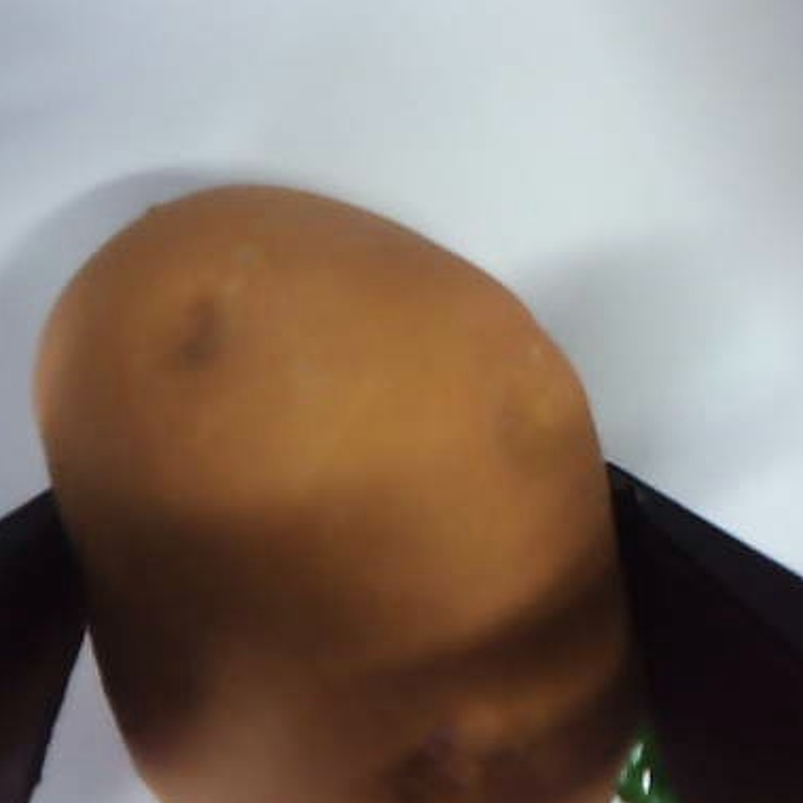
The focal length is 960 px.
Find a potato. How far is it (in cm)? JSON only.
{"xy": [325, 452], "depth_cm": 10.1}
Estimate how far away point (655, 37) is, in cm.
15.9
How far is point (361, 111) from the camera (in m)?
0.157
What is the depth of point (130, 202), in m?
0.160
